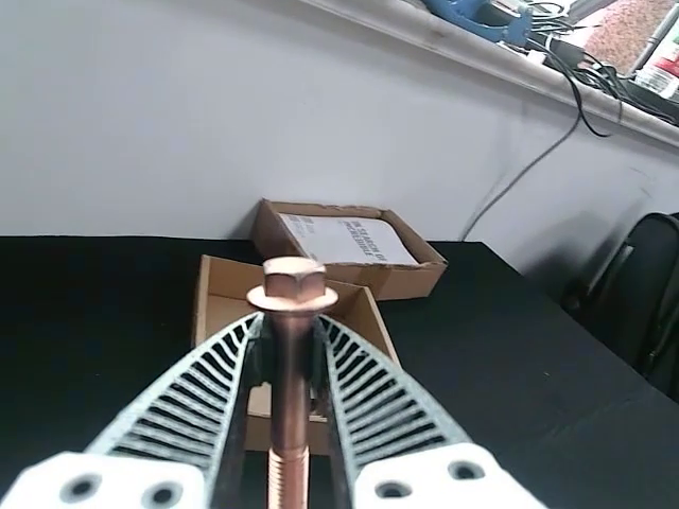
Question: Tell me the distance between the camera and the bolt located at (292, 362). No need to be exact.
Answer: About 4 in

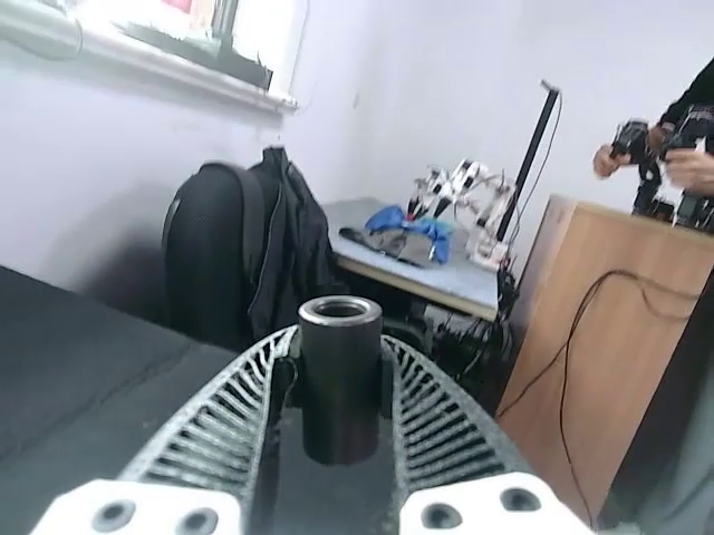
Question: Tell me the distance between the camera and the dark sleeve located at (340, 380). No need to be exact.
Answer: About 5 in

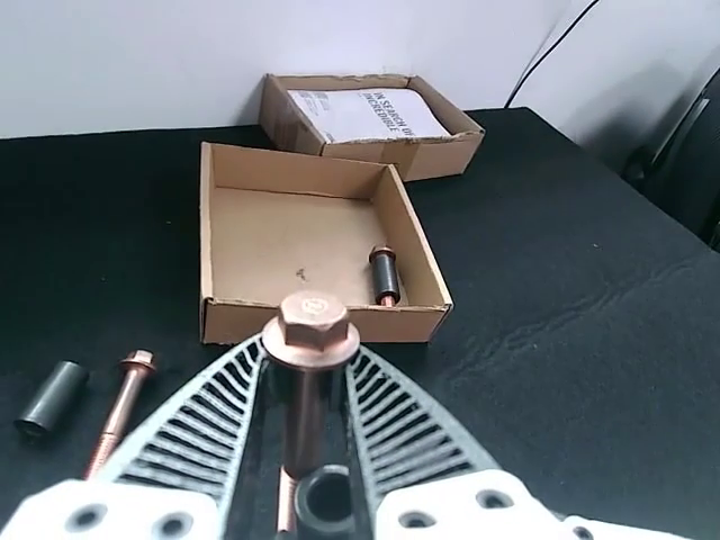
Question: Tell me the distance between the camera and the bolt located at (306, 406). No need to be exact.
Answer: About 5 in

